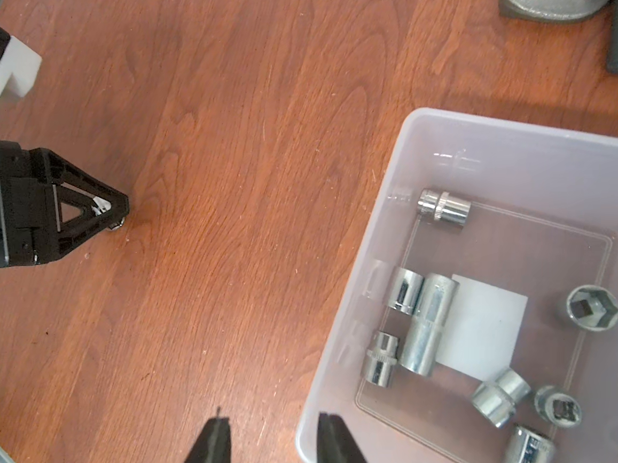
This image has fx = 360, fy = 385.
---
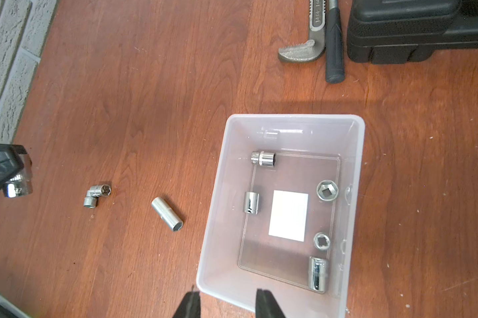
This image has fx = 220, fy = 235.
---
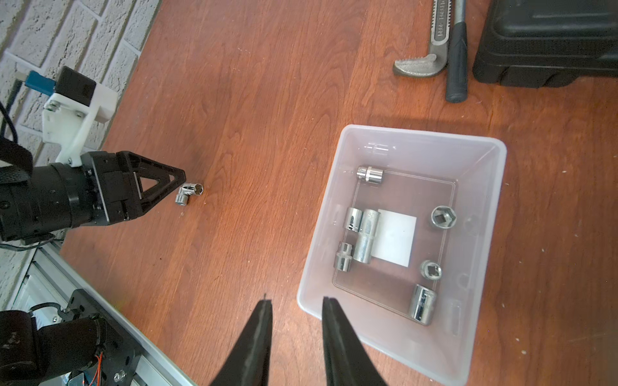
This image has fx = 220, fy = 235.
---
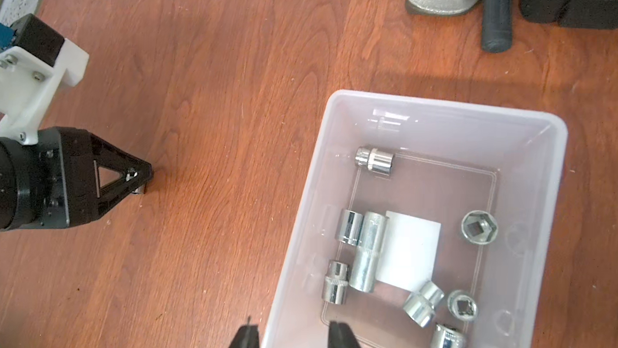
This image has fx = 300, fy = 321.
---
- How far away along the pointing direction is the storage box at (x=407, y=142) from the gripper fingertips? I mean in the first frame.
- 4 inches.
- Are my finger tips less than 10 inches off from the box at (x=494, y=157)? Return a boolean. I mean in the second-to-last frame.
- True
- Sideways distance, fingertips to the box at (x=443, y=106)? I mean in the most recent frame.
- 3 inches right.
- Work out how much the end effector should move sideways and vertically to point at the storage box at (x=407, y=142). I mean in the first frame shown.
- 2 inches right; 2 inches up.
